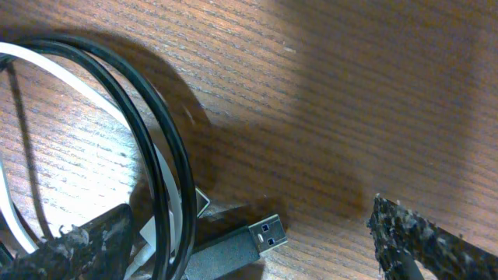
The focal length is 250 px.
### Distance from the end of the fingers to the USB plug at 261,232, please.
Around 0.006 meters, I'd say.

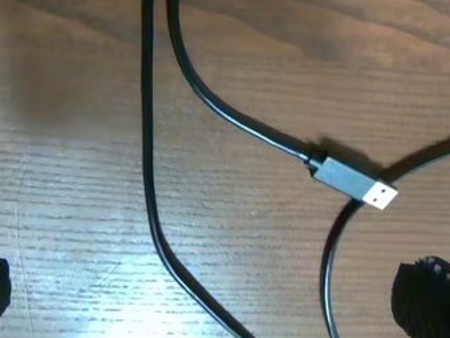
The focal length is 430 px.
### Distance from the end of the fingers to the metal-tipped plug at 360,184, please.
Around 0.125 meters, I'd say.

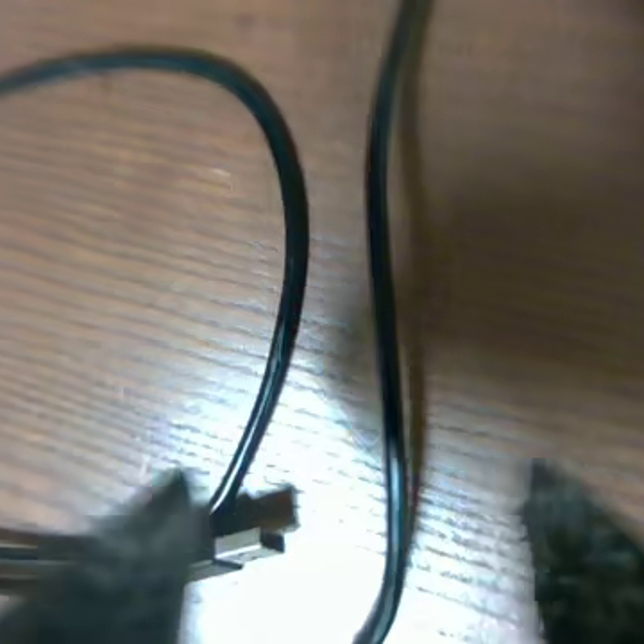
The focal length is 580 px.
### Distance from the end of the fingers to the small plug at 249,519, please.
Around 0.057 meters, I'd say.

